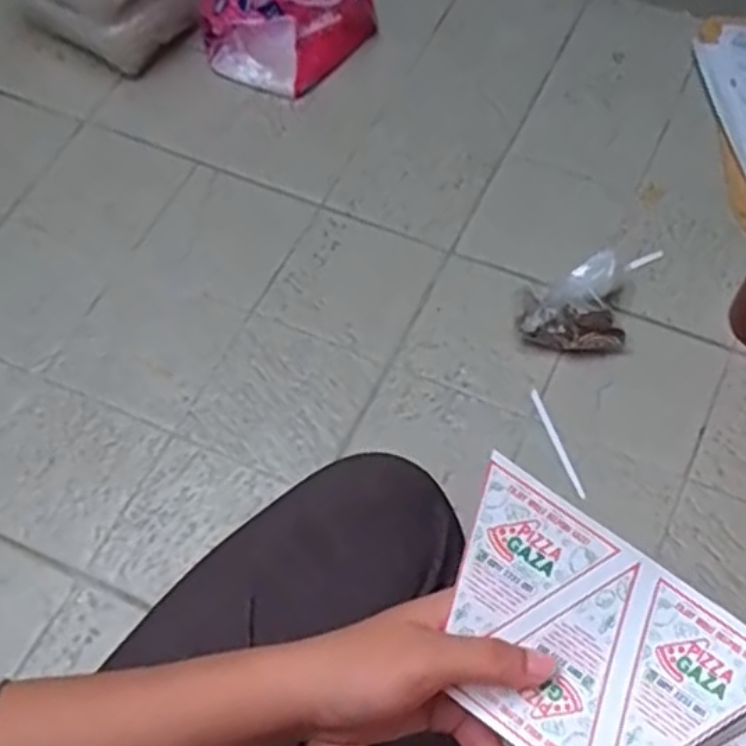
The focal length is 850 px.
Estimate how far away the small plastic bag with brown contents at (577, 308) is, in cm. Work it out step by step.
Opposite edges: (517, 331), (625, 331)
Actual size ≈ 9.2 cm
Apparent size = 625 - 517 = 108 px
Distance from the camera = focal length × actual size / apparent size = 850 × 9.2 / 108 = 72.4 cm
